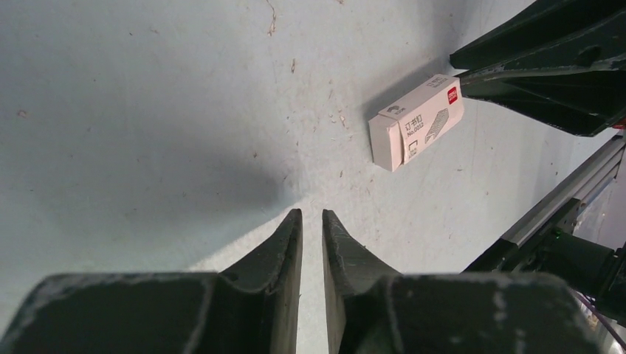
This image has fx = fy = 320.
Input: For a two-finger grasp, how wide is the small box (meters)? Format: JSON
Output: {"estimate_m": 0.032}
Input: Distance of the small box from the lens (meters)? Format: JSON
Output: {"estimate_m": 0.169}
